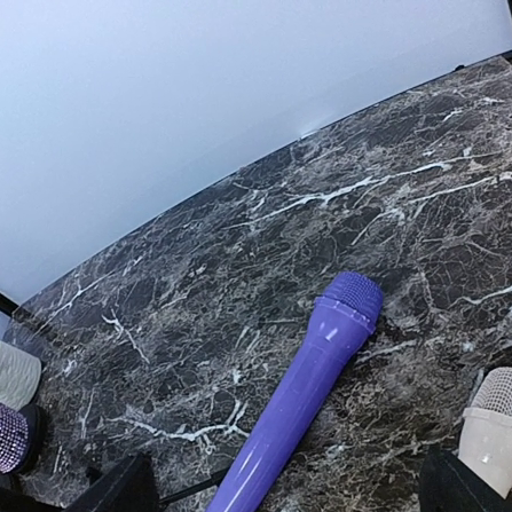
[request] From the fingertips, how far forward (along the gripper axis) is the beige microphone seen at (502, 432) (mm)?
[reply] 57 mm
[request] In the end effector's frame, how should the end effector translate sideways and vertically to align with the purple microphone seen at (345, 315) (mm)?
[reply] right by 39 mm and down by 52 mm
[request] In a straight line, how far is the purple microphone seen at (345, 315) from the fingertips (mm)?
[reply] 178 mm
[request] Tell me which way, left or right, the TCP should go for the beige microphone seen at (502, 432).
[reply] right
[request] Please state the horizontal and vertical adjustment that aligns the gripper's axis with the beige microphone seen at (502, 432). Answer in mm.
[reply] right by 109 mm and down by 58 mm
